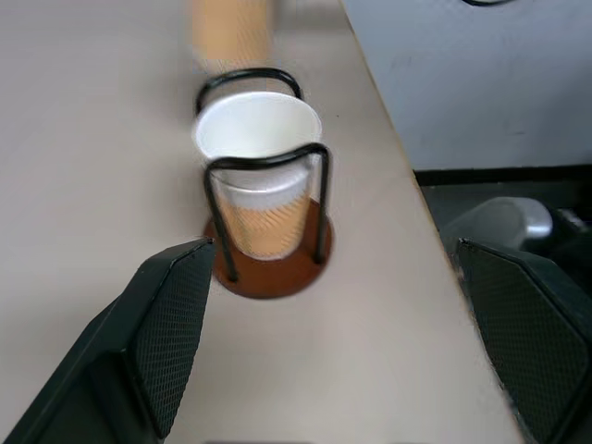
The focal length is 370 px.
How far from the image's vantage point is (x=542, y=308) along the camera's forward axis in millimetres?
68

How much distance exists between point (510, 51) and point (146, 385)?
1092mm

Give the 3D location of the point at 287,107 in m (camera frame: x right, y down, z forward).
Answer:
(-0.006, -0.077, 0.241)

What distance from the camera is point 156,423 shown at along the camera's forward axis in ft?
0.220

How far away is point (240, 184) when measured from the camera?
216 mm

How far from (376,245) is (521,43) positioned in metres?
0.879

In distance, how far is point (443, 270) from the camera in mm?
283

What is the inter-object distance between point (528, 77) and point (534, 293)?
111.3 centimetres

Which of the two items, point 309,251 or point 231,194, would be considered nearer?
point 231,194

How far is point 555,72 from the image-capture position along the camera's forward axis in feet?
3.065

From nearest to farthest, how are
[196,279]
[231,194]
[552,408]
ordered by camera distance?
[552,408] < [196,279] < [231,194]

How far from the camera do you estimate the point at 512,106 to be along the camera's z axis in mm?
1016

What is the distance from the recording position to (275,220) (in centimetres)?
24.8

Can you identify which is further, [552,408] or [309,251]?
[309,251]

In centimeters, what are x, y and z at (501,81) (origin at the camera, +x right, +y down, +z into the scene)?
(54.2, -37.5, 95.2)

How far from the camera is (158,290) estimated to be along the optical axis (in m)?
0.069

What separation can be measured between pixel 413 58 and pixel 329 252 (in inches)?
31.13

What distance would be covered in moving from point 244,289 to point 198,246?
17.3 centimetres

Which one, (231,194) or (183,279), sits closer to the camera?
(183,279)

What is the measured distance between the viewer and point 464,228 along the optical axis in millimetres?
491

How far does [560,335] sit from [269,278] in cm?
21.5

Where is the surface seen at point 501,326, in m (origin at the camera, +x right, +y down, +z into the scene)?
(0.046, 0.023, 0.081)

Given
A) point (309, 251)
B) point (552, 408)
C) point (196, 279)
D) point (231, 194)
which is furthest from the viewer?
point (309, 251)
